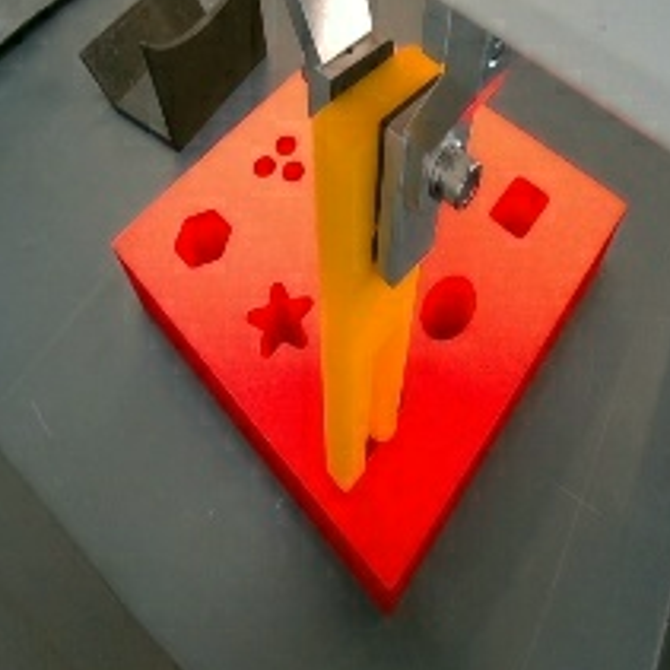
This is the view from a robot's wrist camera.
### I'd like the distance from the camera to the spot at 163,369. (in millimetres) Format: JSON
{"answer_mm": 330}

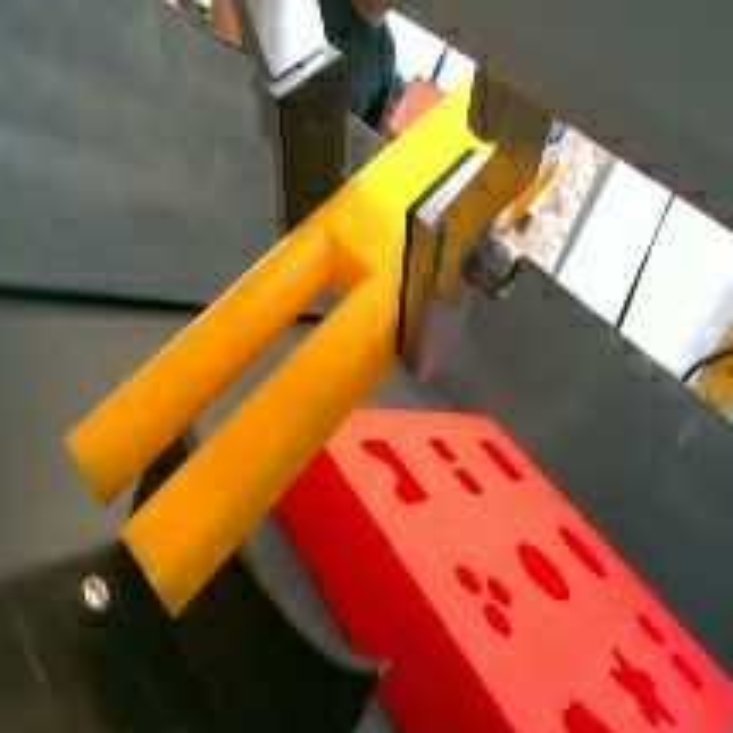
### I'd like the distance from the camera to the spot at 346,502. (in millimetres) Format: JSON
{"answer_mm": 277}

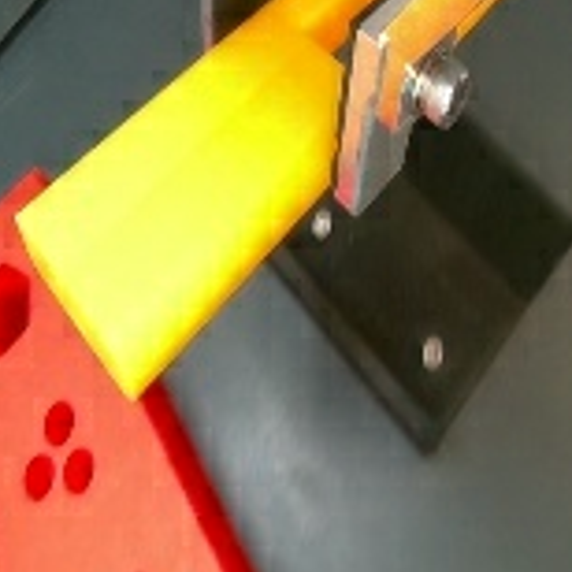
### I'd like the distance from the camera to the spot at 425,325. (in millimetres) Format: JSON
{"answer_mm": 300}

